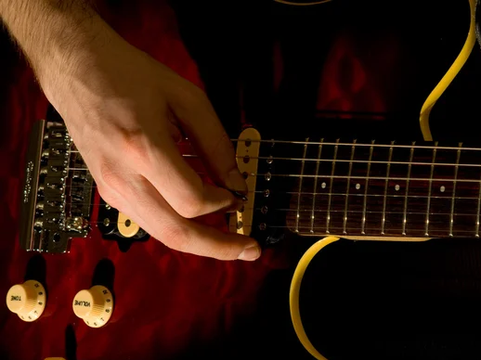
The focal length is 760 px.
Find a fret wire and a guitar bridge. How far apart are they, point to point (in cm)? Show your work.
Fret wire: at (316, 186), depth ≈ 44.1 cm
Guitar bridge: at (54, 191), depth ≈ 48.5 cm
Offset across the image ≈ 16.5 cm
Depth offset = 48.5 - 44.1 = 4.4 cm
Total distance = √(offset across the image² + depth offset²) = √(16.5² + 4.4²) = 17.1 cm
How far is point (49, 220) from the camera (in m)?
0.49
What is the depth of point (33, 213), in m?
0.49
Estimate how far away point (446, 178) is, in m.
0.42
